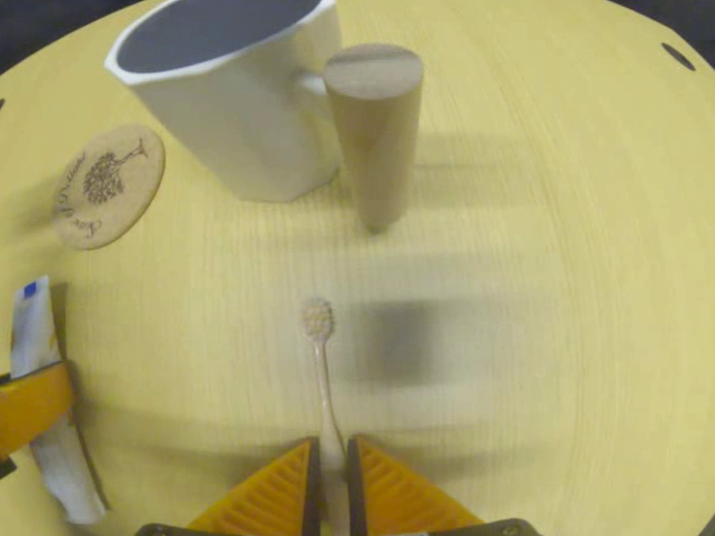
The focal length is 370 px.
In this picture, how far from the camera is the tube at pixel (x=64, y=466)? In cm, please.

14.0 centimeters.

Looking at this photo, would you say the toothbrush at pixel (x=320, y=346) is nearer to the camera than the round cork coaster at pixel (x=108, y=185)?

Yes.

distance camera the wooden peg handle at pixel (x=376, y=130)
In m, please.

0.095 meters.

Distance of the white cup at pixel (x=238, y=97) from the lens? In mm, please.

105 millimeters.

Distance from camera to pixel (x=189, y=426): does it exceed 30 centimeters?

No.

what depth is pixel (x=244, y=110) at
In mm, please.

113 millimeters.

